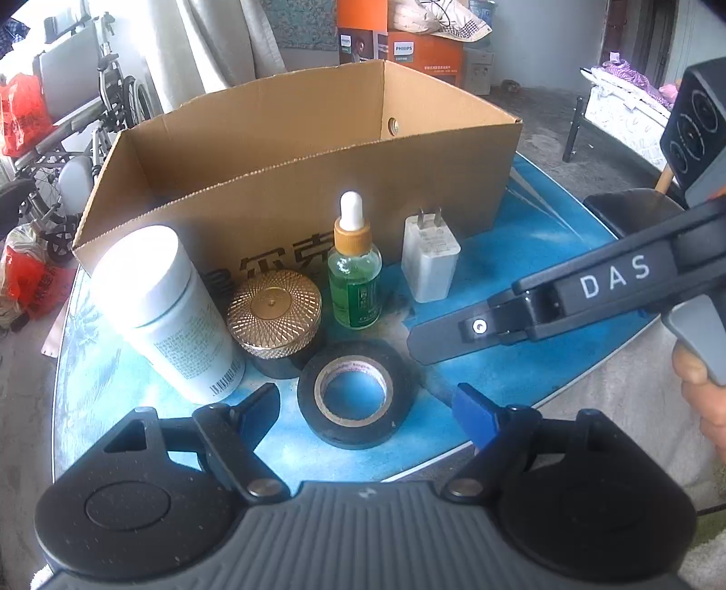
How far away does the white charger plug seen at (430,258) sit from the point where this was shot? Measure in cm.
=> 21.9 centimetres.
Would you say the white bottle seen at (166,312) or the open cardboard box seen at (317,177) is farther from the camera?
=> The open cardboard box.
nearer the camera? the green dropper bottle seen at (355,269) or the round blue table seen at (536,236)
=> The green dropper bottle.
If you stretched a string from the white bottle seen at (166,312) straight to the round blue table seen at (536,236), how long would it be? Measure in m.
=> 0.319 metres.
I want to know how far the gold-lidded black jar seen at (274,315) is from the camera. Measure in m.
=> 0.196 metres.
